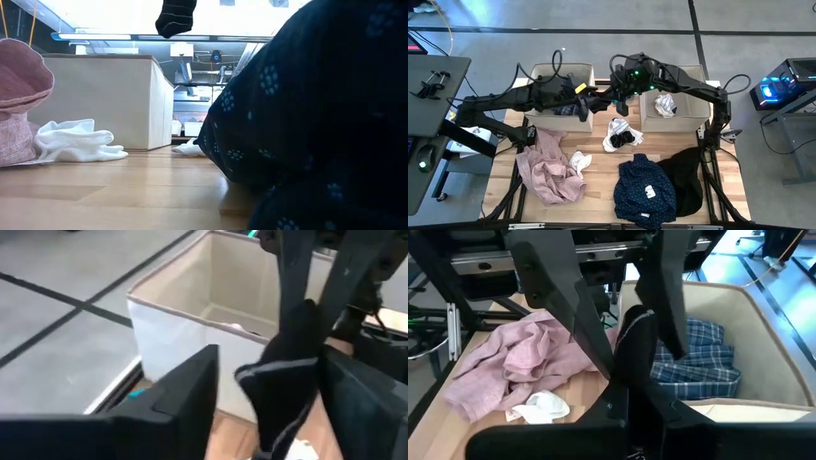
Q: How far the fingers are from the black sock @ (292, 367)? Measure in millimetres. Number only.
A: 9
